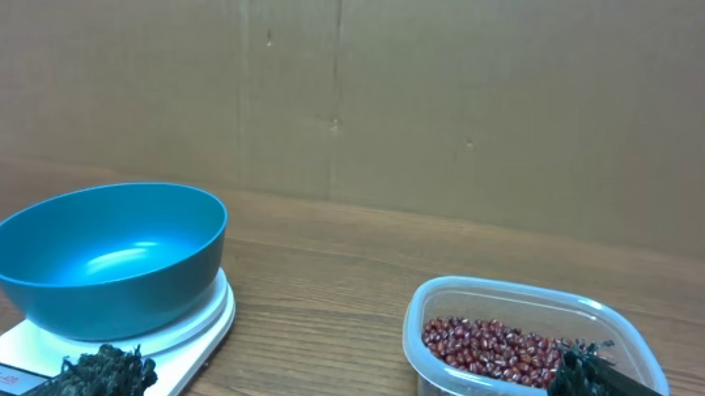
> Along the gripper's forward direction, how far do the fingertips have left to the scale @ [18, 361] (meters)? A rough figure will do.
Roughly 0.16 meters.
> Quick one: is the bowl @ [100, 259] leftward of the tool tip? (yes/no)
Yes.
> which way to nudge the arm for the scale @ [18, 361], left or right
Left.
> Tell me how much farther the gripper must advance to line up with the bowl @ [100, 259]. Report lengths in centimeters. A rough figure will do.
Roughly 26 centimeters.
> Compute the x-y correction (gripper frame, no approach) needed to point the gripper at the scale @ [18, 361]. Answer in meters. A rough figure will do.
Left 0.24 meters, down 0.15 meters.
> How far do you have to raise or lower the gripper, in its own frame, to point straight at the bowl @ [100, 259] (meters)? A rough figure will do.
Down 0.12 meters.
